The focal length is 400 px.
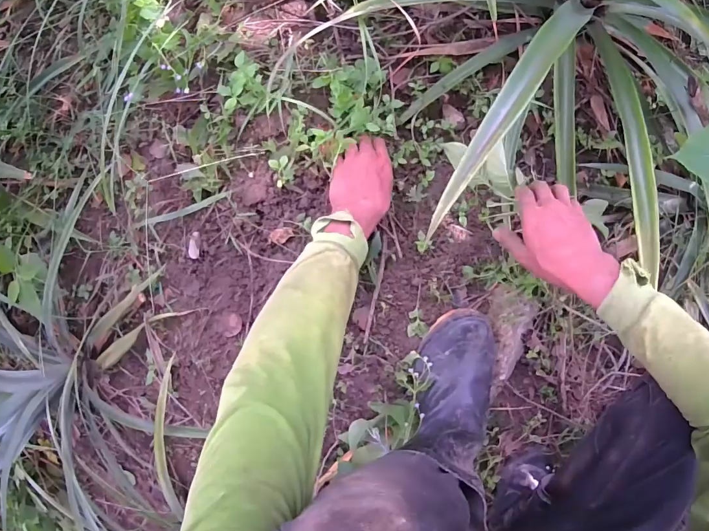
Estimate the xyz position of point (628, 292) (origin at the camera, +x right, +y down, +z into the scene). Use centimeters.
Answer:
(25.5, 3.1, 31.0)

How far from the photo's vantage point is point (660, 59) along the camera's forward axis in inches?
15.92

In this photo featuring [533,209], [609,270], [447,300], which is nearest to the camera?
[609,270]

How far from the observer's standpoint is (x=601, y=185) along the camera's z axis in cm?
59.2

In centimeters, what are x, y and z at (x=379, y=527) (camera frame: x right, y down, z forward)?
(0.6, 15.1, 19.2)

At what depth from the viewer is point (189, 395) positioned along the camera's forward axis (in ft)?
2.043

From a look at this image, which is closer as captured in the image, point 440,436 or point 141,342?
point 440,436

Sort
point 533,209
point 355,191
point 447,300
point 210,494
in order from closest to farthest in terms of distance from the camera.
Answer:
1. point 210,494
2. point 533,209
3. point 355,191
4. point 447,300

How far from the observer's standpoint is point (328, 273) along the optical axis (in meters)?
0.434

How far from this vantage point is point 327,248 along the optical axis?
453mm

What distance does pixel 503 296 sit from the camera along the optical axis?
575 millimetres

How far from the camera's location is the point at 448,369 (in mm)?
536

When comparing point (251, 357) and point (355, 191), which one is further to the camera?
point (355, 191)

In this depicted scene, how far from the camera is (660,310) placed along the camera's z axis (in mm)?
289

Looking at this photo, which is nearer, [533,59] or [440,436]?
[533,59]

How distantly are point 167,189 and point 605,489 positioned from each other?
0.766 metres

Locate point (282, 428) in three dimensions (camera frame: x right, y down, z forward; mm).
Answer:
(-62, 132, 300)

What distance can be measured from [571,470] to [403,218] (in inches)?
17.33

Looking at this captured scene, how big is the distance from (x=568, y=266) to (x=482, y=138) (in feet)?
0.513

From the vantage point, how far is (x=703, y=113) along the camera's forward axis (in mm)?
370

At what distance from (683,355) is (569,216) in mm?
195

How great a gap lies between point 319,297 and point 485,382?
27.8 centimetres

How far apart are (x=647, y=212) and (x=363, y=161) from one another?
40.7 centimetres
